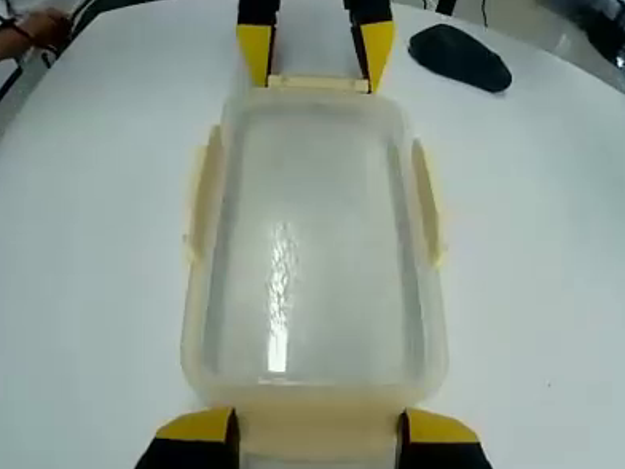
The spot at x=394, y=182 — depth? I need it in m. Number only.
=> 0.180
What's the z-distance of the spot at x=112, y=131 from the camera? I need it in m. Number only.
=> 0.209
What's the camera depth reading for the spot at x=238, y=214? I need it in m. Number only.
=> 0.160
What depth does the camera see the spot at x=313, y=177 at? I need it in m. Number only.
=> 0.172
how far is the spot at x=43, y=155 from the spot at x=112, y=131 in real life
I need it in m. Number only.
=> 0.066
